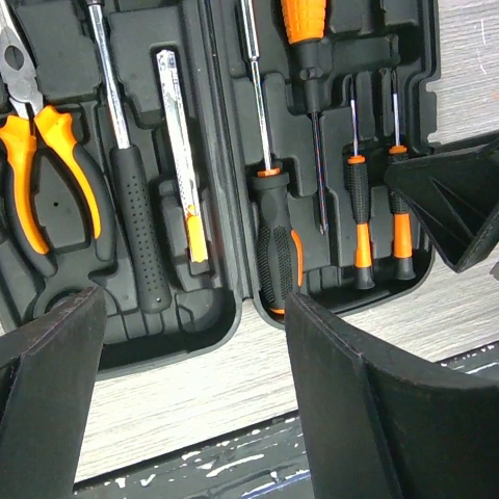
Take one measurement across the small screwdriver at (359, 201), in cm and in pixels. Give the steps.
True size: about 13.8 cm
Edges: (349, 87), (367, 288)
Size in pixels = sqrt((367 - 349)^2 + (288 - 87)^2) = 202 px
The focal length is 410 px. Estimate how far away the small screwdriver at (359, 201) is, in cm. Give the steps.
Depth = focal length * true size / size in pixels = 410 * 13.8 / 202 = 28.0 cm
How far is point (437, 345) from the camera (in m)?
0.359
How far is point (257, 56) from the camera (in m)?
0.241
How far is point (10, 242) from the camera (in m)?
0.230
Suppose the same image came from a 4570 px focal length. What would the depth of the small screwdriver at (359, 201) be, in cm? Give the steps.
Depth = focal length * true size / size in pixels = 4570 * 13.8 / 202 = 312.2 cm
